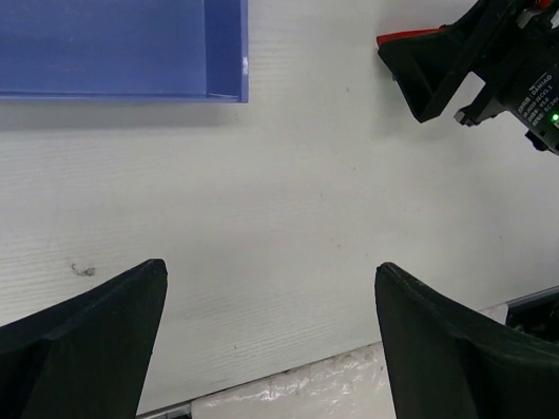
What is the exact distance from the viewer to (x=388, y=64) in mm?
331

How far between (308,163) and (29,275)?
0.23 metres

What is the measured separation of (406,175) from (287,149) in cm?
13.1

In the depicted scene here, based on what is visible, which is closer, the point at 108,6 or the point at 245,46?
the point at 245,46

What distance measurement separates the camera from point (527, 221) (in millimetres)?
493

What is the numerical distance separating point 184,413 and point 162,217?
0.18 meters

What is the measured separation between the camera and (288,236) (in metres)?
0.36

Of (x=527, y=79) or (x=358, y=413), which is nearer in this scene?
(x=527, y=79)

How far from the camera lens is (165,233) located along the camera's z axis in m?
0.32

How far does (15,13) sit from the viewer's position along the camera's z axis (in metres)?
0.24

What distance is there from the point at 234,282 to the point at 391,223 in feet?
0.54

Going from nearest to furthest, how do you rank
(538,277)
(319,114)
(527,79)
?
(527,79), (319,114), (538,277)

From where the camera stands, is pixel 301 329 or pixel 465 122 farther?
pixel 301 329

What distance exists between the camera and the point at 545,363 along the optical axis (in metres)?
0.06

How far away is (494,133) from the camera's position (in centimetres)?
43.2

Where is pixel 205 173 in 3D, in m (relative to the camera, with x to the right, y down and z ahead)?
(-0.057, -0.027, 0.317)

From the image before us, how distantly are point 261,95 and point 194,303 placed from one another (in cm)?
17.5

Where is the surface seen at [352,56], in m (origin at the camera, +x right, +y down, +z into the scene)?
(0.060, -0.126, 0.343)

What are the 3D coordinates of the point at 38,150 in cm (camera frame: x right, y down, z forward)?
(-15.6, -3.8, 26.7)

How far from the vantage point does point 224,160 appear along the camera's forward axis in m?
0.32

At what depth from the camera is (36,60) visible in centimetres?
25.3

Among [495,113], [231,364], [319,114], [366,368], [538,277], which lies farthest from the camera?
[538,277]

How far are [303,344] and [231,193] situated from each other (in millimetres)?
171
